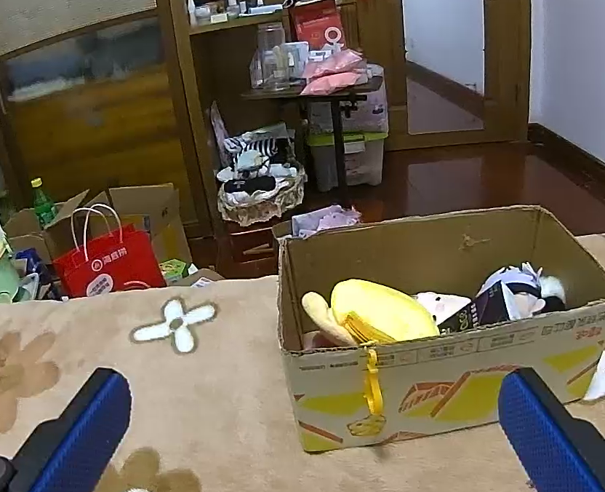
[INFO] the tan flowered blanket at (206, 469) camera distance: 311 mm
[INFO] closer one (the cardboard box at (457, 396), the red bag at (107, 261)): the cardboard box
[INFO] extra camera distance point (598, 72) compared to the white-haired doll at (515, 290): 1115 mm
[INFO] the yellow plush at (380, 319) z distance from camera: 282 mm
[INFO] lens-to-point (168, 212) distance: 1223 mm
[INFO] farther from viewpoint point (123, 28) vs point (278, 487): point (123, 28)
[INFO] less depth (point (291, 128) vs point (338, 127)): point (338, 127)
